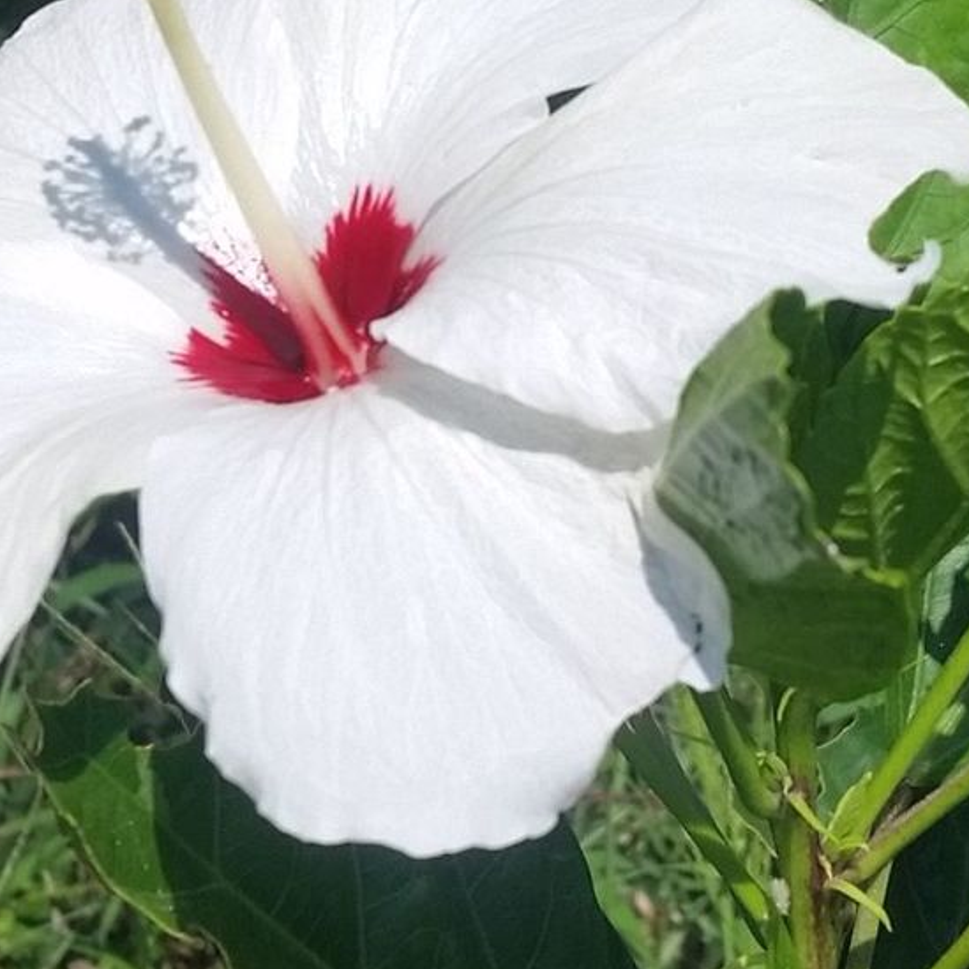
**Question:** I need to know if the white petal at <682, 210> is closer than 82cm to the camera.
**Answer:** yes

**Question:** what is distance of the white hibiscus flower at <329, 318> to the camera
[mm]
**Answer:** Depth: 372mm.

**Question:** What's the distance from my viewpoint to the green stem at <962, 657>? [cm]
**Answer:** 34.6cm.

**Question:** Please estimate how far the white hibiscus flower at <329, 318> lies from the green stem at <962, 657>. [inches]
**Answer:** I get 2.9in.

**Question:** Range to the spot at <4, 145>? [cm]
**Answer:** That's 40.4cm.

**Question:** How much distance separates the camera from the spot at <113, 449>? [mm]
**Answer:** Approximately 339mm.

